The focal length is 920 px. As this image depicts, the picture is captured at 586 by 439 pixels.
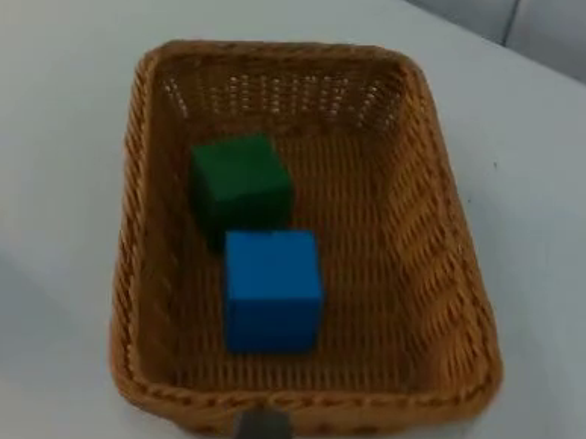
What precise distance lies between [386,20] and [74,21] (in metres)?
0.262

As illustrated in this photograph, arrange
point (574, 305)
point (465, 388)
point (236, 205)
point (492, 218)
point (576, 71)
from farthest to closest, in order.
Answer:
point (576, 71) → point (492, 218) → point (574, 305) → point (236, 205) → point (465, 388)

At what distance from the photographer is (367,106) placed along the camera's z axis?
65.5 cm

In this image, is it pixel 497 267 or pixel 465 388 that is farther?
pixel 497 267

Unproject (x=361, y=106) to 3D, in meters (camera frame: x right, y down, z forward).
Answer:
(0.048, -0.080, 0.657)

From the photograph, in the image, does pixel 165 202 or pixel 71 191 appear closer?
pixel 165 202

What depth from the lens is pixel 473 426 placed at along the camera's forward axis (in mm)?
521

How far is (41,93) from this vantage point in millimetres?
688

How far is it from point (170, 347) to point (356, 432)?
113 mm

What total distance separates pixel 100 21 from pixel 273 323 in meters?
0.365

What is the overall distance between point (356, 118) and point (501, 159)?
111 millimetres

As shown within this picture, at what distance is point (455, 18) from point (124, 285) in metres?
0.466

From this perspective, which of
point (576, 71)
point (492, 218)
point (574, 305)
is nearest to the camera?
point (574, 305)

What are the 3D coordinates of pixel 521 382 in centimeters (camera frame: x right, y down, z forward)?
(13.1, 9.4, 54.4)

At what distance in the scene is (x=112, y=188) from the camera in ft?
2.047

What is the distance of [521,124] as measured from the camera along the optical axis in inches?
27.92

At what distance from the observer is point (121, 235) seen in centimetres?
50.9

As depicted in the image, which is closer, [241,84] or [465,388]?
[465,388]

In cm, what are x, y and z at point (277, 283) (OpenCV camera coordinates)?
(-0.8, 3.5, 49.7)

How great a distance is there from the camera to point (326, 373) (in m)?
0.524

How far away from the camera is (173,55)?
621mm

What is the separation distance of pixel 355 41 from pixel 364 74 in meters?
0.132

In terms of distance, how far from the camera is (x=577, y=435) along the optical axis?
1.718 feet
